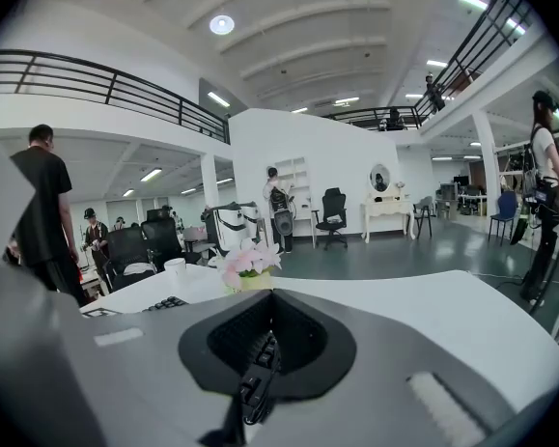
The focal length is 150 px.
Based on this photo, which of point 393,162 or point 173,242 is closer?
point 173,242

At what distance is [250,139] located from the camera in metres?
3.101

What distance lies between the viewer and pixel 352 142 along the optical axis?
2.450 meters

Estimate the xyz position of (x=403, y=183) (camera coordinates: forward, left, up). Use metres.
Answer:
(2.170, -2.274, 0.703)

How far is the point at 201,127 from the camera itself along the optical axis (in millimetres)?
2638

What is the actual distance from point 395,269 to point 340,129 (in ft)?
8.599

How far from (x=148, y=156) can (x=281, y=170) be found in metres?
2.954

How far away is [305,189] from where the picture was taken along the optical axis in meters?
2.893

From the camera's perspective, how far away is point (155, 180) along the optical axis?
365.1 centimetres

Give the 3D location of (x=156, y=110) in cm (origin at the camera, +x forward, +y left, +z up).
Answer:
(164.7, 213.6, 196.8)

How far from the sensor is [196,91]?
2374 millimetres

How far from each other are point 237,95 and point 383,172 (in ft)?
15.253

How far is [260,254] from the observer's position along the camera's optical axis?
31.3 centimetres

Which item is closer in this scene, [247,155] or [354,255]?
[354,255]

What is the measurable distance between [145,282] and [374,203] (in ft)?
9.632

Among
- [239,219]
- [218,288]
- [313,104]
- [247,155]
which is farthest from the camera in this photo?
[313,104]

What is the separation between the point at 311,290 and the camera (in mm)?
382

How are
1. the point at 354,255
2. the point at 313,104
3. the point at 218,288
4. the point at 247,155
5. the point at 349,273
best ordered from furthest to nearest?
1. the point at 313,104
2. the point at 247,155
3. the point at 354,255
4. the point at 349,273
5. the point at 218,288

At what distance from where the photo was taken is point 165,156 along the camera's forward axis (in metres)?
2.571

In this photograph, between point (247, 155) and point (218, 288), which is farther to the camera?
point (247, 155)

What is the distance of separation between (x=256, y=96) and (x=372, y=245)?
619.1cm

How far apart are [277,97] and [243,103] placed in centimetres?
177.0

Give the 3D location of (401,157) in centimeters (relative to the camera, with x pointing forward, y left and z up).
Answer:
(324.4, -348.7, 183.0)
